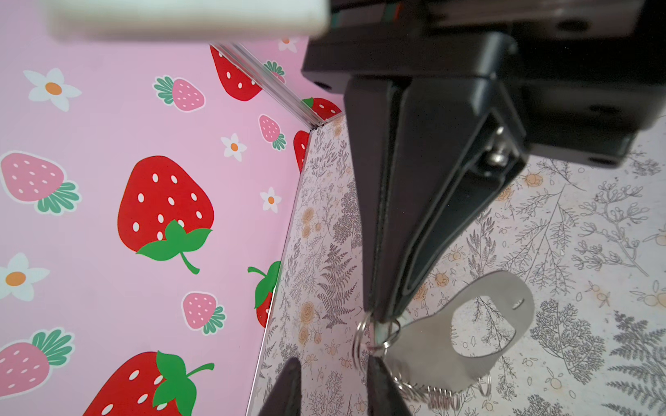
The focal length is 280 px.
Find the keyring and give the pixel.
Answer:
[357, 343]

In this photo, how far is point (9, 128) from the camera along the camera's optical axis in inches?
16.00

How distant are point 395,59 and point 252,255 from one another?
0.633 metres

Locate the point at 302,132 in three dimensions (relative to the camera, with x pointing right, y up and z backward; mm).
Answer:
(-93, 211, -830)

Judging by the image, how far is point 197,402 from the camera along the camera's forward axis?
1.722 feet

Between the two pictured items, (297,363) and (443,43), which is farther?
(297,363)

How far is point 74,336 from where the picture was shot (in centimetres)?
42.1

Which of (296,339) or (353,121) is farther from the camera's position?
(296,339)

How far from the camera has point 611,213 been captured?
0.298m

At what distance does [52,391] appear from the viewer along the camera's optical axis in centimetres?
39.5

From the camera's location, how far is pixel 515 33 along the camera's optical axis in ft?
0.209

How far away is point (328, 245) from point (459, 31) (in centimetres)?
53.1

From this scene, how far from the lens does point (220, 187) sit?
2.044ft

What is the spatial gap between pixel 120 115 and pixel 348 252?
482 mm

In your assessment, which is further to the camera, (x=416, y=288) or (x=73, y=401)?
(x=73, y=401)

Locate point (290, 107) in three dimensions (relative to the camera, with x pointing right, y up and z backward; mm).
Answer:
(-124, 270, -799)

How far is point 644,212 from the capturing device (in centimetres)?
28.2

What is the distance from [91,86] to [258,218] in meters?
0.377
